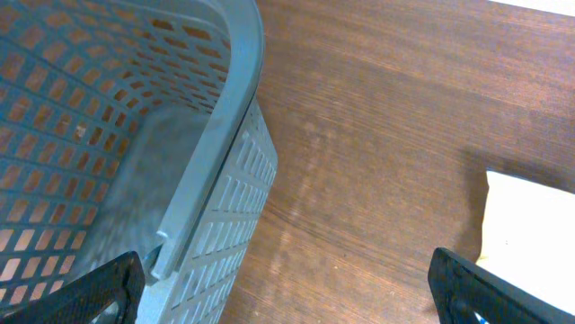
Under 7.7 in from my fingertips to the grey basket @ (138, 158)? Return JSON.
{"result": false}

